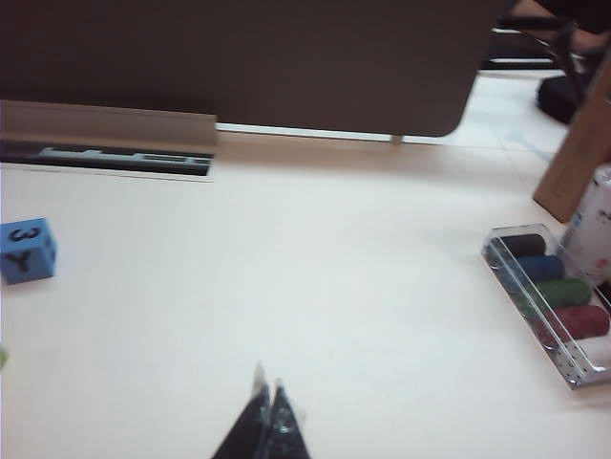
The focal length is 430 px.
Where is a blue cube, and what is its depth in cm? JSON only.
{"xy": [28, 251], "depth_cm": 48.2}
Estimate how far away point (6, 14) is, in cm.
63.5
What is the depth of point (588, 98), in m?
0.59
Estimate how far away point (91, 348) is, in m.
0.45
